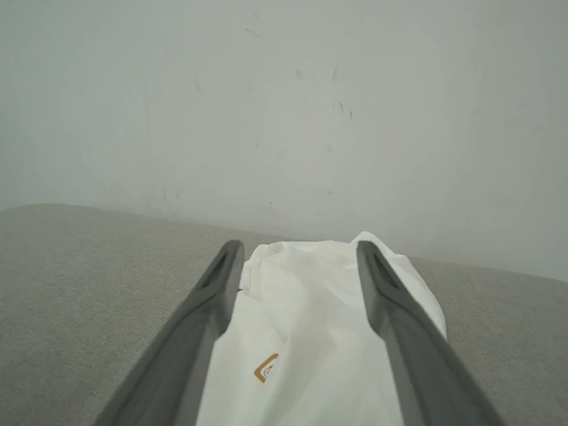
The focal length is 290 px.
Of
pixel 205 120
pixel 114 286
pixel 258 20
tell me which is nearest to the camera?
pixel 114 286

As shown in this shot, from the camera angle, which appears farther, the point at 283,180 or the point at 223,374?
the point at 283,180

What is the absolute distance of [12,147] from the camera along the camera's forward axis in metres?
0.803

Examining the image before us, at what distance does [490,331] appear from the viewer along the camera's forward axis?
29.2 cm

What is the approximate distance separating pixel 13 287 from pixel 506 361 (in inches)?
20.63

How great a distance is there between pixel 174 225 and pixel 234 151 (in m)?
0.198

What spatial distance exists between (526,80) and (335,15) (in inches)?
12.63

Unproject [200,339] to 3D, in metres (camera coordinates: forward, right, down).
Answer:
(0.075, -0.021, 0.032)

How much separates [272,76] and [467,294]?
0.474 m

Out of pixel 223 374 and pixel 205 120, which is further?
pixel 205 120

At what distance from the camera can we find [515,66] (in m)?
0.422

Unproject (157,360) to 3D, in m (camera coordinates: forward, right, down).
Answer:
(0.067, -0.029, 0.033)

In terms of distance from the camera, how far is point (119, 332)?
27.6 centimetres

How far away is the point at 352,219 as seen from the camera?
1.985 ft

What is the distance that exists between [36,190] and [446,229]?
1071 millimetres

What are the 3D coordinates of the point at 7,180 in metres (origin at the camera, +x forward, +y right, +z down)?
(0.867, -0.810, -0.096)

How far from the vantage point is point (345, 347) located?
0.839 ft

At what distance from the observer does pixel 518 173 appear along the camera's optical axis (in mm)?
479

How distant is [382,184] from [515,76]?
270 mm

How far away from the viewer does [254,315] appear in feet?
0.956

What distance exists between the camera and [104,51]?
24.11 inches

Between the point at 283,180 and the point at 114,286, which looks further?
the point at 283,180

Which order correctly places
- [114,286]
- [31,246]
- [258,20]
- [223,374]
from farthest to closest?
[258,20], [31,246], [114,286], [223,374]
